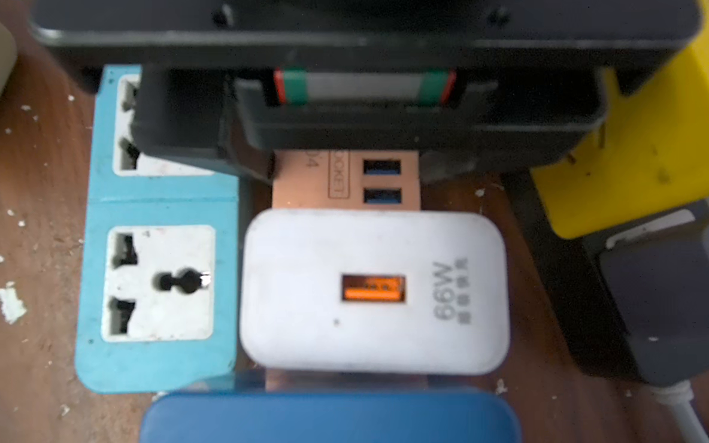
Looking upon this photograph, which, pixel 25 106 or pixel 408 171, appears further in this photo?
pixel 25 106

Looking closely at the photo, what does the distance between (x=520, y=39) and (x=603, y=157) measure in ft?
0.273

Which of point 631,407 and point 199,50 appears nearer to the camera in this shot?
point 199,50

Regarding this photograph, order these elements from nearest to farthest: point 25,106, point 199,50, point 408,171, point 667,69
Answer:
point 199,50 → point 667,69 → point 408,171 → point 25,106

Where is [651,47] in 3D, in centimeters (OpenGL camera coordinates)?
(4.5, 2.5, -6.9)

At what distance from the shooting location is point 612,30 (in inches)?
2.66

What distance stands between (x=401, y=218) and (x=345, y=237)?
0.012 meters

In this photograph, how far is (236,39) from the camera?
0.061m

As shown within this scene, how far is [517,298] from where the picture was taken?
17.5cm

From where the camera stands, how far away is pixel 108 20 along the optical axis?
60 millimetres

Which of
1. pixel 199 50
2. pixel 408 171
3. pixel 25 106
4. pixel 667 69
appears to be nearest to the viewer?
pixel 199 50

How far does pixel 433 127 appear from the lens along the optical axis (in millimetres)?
84

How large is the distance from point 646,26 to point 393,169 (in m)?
0.077

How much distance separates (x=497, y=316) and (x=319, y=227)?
3.8cm

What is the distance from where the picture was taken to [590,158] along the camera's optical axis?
136 millimetres

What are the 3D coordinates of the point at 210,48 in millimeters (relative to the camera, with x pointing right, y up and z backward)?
(-23, 25, -62)

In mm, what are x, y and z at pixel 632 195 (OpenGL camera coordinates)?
(78, 7, -128)

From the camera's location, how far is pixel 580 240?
15.6cm

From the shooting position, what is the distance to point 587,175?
140 mm

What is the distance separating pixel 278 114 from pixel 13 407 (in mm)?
152

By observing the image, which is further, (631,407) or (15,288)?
(631,407)

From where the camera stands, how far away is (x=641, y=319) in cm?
14.6
